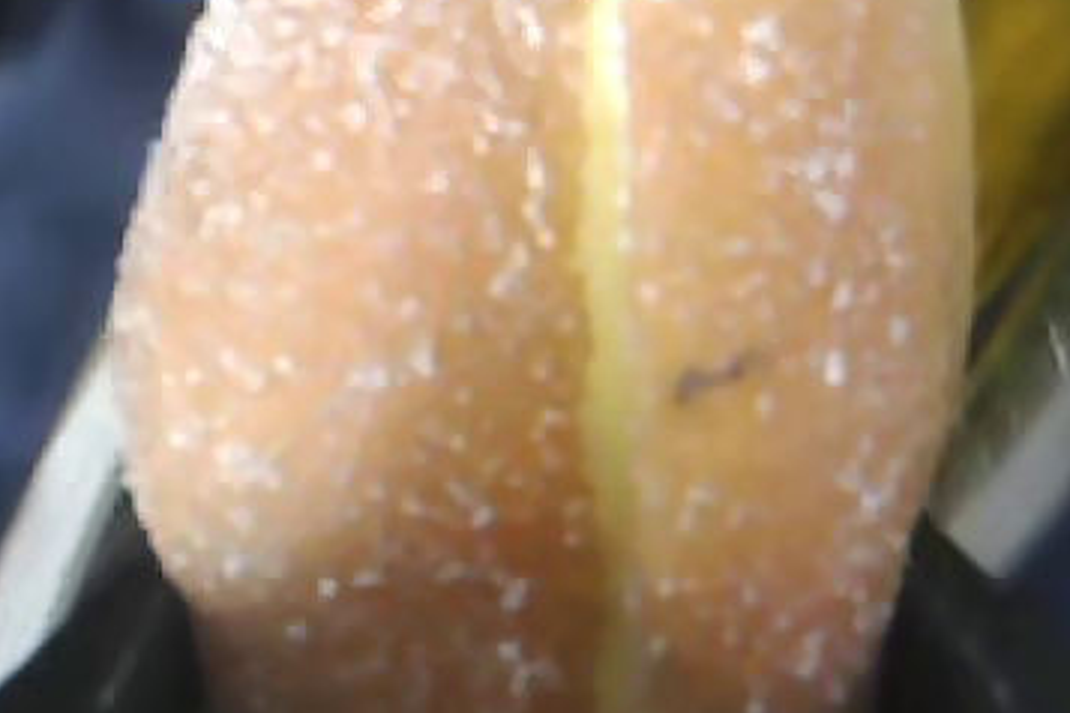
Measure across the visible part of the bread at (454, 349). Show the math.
True size ≈ 5.2 cm
Endpoints: (115, 349), (960, 349)
Size in the image = 960 - 115 = 845 px
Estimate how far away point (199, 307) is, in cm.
8.5
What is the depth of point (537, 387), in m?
0.081
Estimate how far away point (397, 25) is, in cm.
8.1
